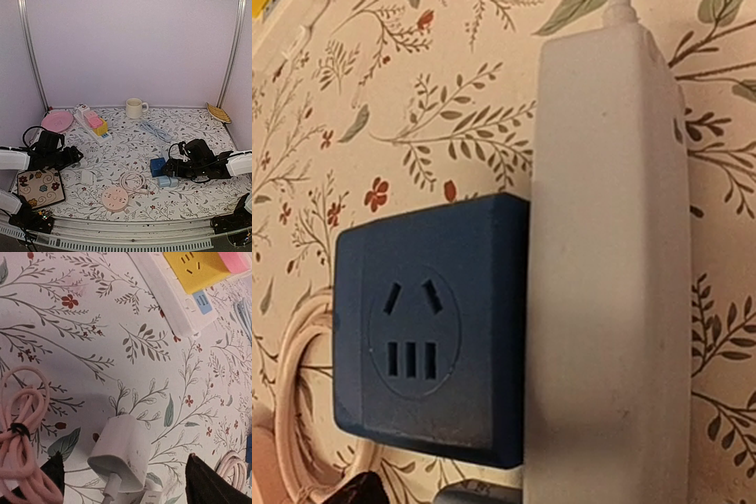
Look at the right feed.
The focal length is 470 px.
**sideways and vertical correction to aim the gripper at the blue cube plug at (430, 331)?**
1.3 inches left / 1.2 inches up

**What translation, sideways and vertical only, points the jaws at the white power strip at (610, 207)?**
0.3 inches right / 2.2 inches up

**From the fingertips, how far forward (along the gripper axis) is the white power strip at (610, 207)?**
1.1 inches

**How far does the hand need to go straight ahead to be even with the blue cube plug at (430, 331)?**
0.9 inches

